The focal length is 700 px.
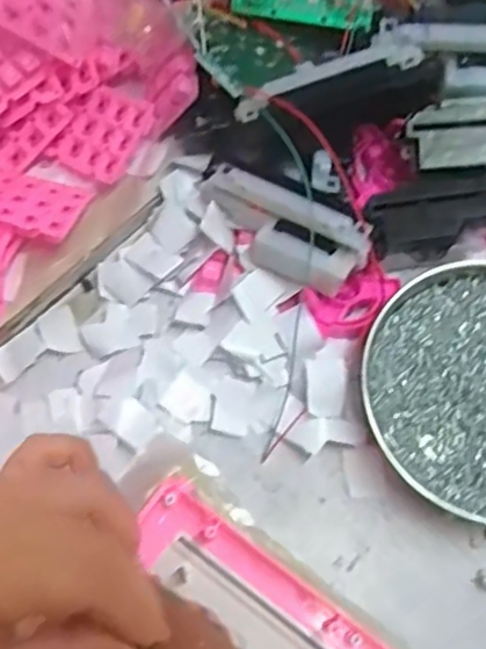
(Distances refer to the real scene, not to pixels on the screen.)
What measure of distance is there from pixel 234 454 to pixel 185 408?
1.42 inches

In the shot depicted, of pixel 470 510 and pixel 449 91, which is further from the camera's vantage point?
pixel 449 91

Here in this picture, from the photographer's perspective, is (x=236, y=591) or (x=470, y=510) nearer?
(x=236, y=591)

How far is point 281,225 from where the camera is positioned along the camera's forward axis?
1.252ft

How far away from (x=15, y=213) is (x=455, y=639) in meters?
0.312

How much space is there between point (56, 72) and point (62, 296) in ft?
0.405

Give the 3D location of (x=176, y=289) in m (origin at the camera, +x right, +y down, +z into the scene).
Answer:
(-0.038, -0.019, 0.400)

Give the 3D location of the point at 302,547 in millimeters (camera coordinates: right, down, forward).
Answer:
(30, 114, 353)

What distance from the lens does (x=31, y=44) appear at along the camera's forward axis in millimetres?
378

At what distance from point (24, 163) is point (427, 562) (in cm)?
31.1

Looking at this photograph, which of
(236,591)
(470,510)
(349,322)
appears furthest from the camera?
(349,322)

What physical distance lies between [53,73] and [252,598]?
0.297 metres

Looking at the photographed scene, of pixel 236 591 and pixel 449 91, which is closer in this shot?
pixel 236 591

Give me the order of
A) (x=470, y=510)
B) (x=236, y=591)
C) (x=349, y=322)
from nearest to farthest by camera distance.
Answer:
(x=236, y=591), (x=470, y=510), (x=349, y=322)

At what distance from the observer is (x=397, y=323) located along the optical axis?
1.256ft

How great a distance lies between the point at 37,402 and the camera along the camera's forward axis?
1.218ft

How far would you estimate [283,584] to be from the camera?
0.318 meters

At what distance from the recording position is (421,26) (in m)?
0.370

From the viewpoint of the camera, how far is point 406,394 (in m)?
0.372

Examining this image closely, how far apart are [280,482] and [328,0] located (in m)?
0.266

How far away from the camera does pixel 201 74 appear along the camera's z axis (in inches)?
15.22

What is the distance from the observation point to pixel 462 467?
0.359 metres

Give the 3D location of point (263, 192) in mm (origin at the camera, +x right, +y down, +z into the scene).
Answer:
(11, -69, 375)
